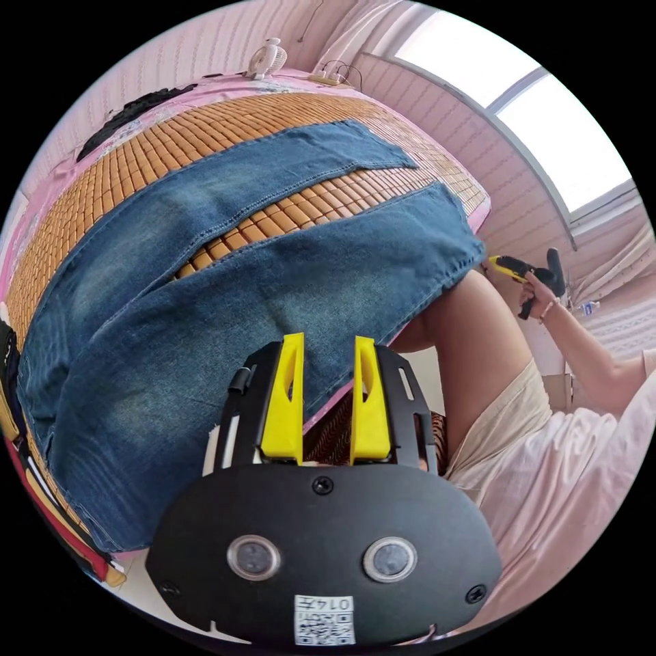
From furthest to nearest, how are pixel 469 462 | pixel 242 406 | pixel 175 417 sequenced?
1. pixel 469 462
2. pixel 175 417
3. pixel 242 406

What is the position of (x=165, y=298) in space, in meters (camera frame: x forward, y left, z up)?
(0.144, 0.163, 0.035)

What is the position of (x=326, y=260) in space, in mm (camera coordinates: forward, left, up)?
(216, 6, 87)

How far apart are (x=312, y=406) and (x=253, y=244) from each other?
0.185 metres

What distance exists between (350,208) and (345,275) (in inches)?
5.98

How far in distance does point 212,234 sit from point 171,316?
11.6cm

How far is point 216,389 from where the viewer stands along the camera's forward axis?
168 mm

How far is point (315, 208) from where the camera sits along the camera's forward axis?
0.260 m

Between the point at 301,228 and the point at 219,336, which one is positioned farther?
the point at 301,228

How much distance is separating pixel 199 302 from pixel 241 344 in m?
0.061

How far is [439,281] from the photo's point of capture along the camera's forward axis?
0.936 ft

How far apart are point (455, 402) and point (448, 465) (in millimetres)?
113

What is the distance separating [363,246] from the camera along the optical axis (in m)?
0.234

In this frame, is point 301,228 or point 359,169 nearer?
point 301,228

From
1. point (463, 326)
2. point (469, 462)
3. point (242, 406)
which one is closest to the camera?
point (242, 406)

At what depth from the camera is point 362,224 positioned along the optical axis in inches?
9.28

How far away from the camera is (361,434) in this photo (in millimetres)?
66

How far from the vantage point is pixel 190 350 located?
0.536 feet

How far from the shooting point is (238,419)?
68mm

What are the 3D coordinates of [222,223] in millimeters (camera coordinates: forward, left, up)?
(203, 142, 144)

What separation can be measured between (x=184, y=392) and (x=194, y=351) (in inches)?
1.72

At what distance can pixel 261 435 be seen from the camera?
64mm

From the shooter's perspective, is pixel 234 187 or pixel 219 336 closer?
pixel 219 336
